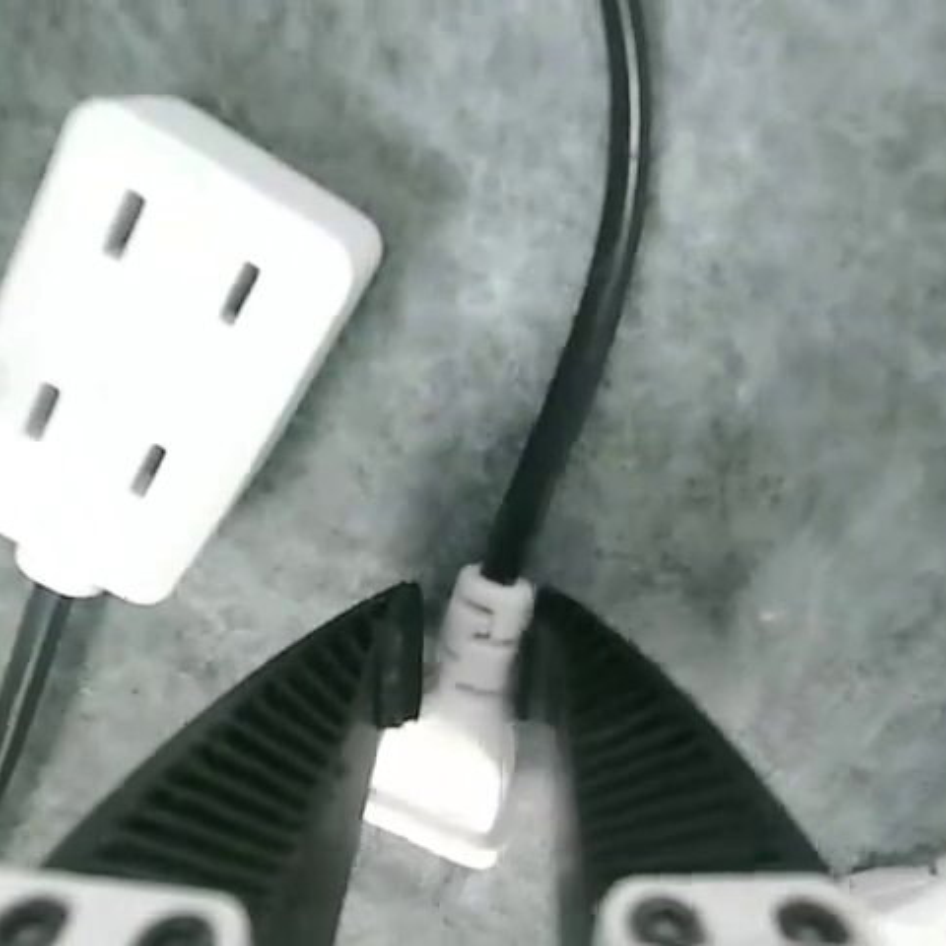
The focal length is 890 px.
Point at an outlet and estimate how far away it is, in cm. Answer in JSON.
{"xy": [144, 337], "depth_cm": 10.0}
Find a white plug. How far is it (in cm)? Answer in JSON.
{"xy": [436, 779], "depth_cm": 12.5}
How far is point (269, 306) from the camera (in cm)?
9.8
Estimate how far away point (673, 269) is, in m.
0.112
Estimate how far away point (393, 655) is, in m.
0.112
